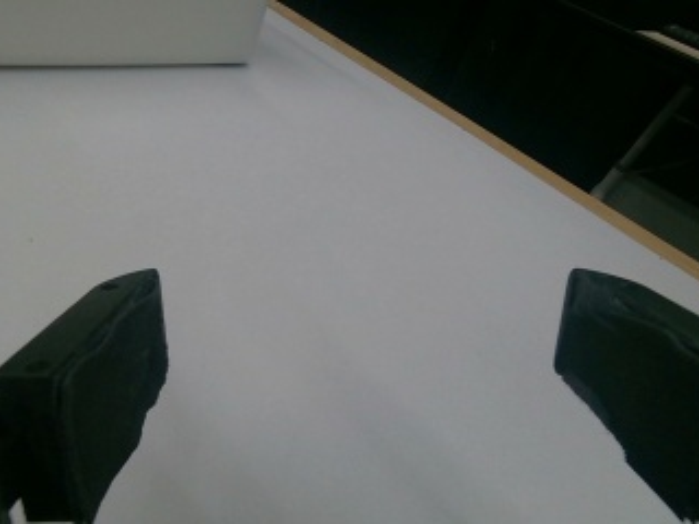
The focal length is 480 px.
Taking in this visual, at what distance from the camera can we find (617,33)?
976 millimetres

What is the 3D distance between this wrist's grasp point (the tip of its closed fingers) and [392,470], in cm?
9.2

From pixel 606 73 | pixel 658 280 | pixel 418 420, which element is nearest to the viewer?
pixel 418 420

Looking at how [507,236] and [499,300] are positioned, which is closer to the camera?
[499,300]

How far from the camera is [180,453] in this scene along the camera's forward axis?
5.91 inches

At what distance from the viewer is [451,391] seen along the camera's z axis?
211mm

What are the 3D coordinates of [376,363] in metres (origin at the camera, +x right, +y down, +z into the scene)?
(0.011, 0.044, 0.208)

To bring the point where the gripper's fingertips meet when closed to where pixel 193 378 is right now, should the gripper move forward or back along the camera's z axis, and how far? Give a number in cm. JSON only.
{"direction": "forward", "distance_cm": 5.8}

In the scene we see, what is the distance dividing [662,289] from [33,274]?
39.2cm

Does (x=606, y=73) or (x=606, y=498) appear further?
(x=606, y=73)

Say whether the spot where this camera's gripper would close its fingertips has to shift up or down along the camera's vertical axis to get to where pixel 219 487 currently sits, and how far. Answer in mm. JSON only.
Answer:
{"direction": "down", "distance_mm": 65}

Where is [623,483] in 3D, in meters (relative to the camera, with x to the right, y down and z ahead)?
(0.115, 0.093, 0.206)

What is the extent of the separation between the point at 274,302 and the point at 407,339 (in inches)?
2.56

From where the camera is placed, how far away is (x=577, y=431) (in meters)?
0.22

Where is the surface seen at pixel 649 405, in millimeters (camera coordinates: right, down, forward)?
(47, 23, 78)

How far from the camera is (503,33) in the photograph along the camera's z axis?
147.8 centimetres

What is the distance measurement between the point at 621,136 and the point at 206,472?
6.380 ft

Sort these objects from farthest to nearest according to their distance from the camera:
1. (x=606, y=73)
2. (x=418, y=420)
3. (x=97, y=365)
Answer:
1. (x=606, y=73)
2. (x=418, y=420)
3. (x=97, y=365)

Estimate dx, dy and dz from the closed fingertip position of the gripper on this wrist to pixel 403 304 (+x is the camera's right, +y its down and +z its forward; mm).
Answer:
(25, 15, 131)

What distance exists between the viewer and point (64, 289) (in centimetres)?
17.9

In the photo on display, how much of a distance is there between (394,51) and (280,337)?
151.4 centimetres

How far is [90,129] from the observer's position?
261 mm

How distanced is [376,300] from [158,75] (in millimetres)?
241

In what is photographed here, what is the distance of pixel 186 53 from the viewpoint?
1.162 feet

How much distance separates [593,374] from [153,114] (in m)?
0.29

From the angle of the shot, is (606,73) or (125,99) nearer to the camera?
(125,99)

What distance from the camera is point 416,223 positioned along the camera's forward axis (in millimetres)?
306
